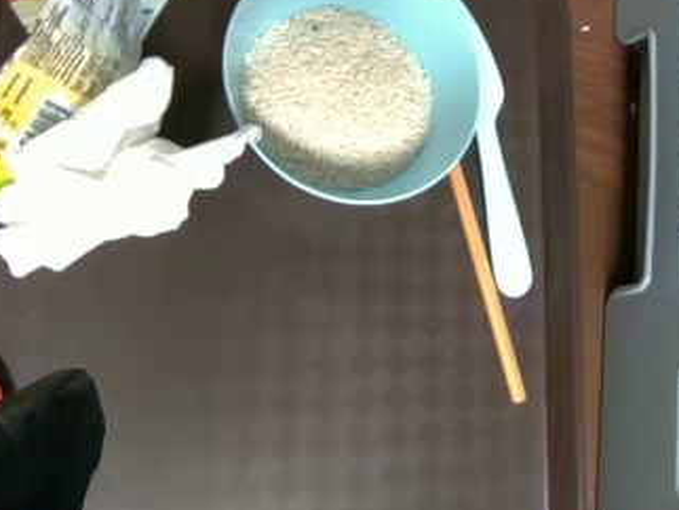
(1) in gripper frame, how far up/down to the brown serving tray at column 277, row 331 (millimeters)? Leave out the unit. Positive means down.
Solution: 137
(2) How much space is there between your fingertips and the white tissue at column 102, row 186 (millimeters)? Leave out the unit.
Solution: 220
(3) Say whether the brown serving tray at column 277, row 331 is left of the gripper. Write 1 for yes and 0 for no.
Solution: 1
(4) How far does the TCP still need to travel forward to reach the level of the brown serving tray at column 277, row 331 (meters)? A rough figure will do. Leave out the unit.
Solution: 0.18
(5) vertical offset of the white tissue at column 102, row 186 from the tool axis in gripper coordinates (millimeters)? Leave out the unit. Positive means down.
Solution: 56
